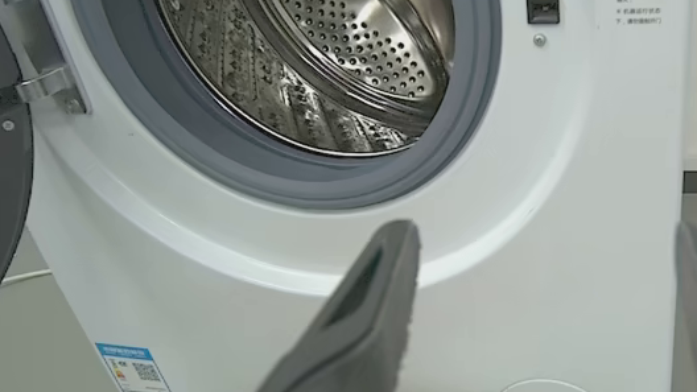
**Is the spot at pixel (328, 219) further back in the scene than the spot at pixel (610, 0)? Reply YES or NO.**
YES

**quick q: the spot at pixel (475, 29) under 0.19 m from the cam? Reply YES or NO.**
NO

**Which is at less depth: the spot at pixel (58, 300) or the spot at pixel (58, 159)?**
The spot at pixel (58, 159) is the nearer one.

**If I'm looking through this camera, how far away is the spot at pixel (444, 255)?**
Close to 0.559 m.

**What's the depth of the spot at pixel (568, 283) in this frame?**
Its depth is about 0.508 m.

